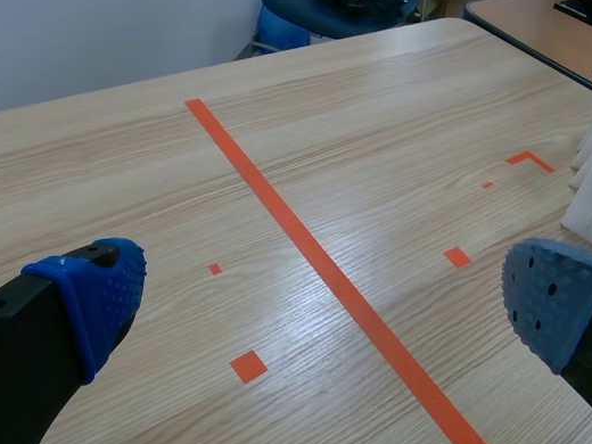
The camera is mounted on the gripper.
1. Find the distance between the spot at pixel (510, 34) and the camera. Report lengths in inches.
Roughly 28.9 inches from the viewpoint.
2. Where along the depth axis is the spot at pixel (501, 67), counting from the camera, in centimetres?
The spot at pixel (501, 67) sits about 66.7 centimetres away.
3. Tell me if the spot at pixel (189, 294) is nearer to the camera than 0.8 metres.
Yes.
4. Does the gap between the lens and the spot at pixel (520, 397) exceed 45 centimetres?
No.
